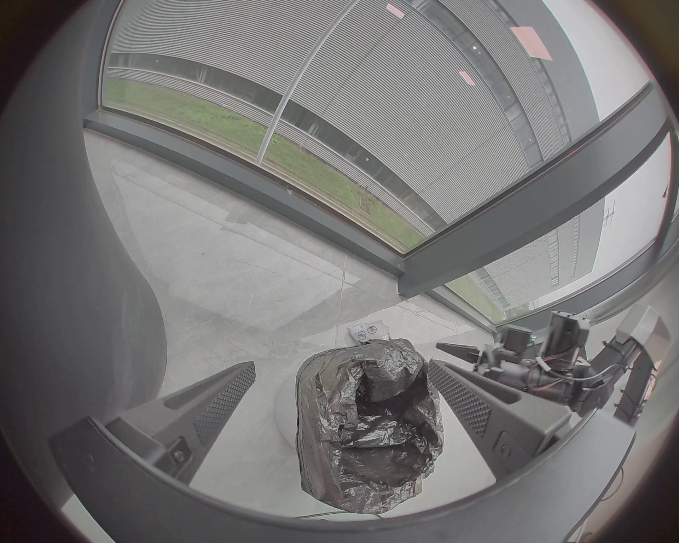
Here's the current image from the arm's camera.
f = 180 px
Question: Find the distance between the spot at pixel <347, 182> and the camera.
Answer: roughly 50.3cm

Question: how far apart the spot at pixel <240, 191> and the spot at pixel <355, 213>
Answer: roughly 36.3cm

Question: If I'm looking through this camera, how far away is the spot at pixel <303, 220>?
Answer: roughly 53.5cm

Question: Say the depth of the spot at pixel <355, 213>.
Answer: roughly 59.9cm

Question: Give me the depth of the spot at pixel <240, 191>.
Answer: roughly 45.3cm

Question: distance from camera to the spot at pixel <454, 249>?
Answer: roughly 54.5cm

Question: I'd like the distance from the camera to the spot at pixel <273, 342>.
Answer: roughly 36.9cm

